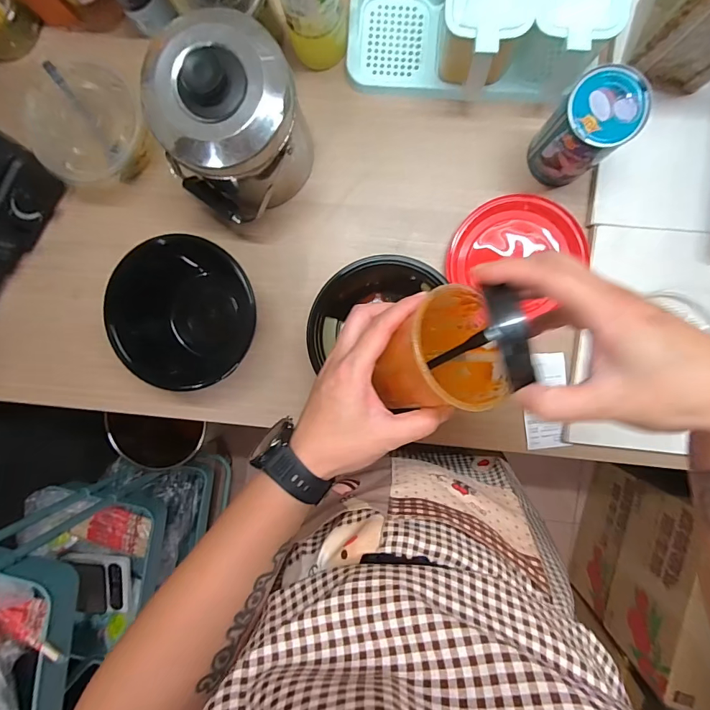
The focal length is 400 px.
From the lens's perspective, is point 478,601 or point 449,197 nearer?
point 478,601

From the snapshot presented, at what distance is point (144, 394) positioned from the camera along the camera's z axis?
1.767ft

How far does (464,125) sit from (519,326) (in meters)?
0.38

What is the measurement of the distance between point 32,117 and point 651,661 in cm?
145.2

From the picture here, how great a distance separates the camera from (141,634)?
0.28m

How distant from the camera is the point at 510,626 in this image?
0.27 m

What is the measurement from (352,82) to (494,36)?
0.17 m

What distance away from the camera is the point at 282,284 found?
0.51m

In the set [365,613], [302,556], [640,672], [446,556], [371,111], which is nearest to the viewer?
[365,613]

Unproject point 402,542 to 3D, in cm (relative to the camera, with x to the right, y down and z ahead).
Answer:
(4.1, 16.2, 34.6)

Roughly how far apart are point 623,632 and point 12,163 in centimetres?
150.4

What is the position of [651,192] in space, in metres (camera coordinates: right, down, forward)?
(0.361, -0.197, 0.487)

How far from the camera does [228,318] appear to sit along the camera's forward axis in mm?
528

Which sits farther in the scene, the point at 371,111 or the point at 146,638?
the point at 371,111

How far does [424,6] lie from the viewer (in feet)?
1.53

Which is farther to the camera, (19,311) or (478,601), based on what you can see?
(19,311)

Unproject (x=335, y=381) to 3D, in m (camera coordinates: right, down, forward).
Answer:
(-0.014, 0.020, 0.292)

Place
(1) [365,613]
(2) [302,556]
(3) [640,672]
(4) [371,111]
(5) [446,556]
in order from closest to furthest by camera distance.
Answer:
(1) [365,613] < (5) [446,556] < (2) [302,556] < (4) [371,111] < (3) [640,672]

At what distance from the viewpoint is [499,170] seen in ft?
1.64

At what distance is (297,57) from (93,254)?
1.192 feet

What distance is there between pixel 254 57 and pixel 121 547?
1067 millimetres

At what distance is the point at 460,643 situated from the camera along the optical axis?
234mm

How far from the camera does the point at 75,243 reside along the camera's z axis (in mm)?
530
